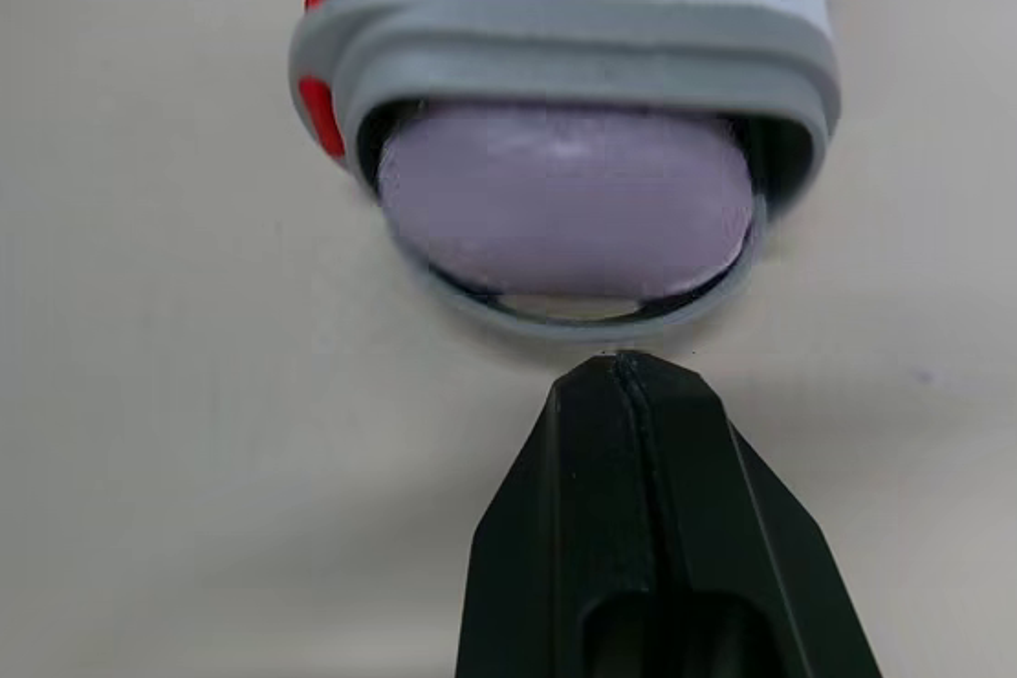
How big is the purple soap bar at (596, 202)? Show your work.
Actual span ≈ 4.7 cm
Opposite edges: (382, 193), (752, 209)
Span in pixels = √((752 − 382)² + (209 − 193)²) = 370 px
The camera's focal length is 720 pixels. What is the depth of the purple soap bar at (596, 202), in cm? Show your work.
Depth = focal length × actual span ÷ span in pixels = 720 × 4.7 ÷ 370 = 9.1 cm
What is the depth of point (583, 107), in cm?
8.5
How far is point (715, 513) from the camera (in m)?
0.062
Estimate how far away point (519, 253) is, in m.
0.088
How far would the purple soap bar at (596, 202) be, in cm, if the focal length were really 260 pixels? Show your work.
Depth = focal length × actual span ÷ span in pixels = 260 × 4.7 ÷ 370 = 3.3 cm
